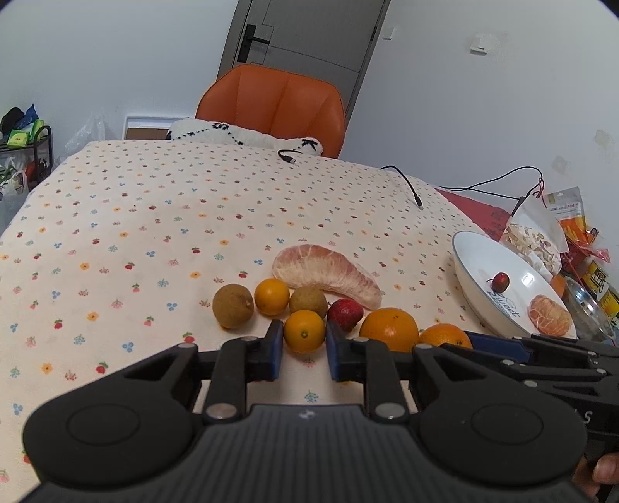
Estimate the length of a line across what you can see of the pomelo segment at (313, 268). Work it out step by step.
Physical span ≈ 8.5 cm
Opposite edges: (274, 258), (379, 287)
Apparent span = √((379 - 274)² + (287 - 258)²) = 109 px
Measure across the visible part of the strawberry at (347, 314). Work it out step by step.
Physical span ≈ 2.1 cm
Opposite edges: (331, 304), (358, 322)
Apparent span = √((358 - 331)² + (322 - 304)²) = 32 px
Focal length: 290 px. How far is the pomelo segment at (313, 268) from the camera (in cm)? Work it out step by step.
Distance from the camera = focal length × physical span / apparent span = 290 × 8.5 / 109 = 22.6 cm
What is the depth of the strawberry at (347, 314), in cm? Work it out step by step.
Distance from the camera = focal length × physical span / apparent span = 290 × 2.1 / 32 = 19.0 cm
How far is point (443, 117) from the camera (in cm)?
106.2
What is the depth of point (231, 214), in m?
0.277
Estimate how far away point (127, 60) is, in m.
1.023
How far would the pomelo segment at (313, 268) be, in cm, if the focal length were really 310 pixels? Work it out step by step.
Distance from the camera = focal length × physical span / apparent span = 310 × 8.5 / 109 = 24.2 cm
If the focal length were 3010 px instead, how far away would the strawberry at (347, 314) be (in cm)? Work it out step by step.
Distance from the camera = focal length × physical span / apparent span = 3010 × 2.1 / 32 = 197.5 cm
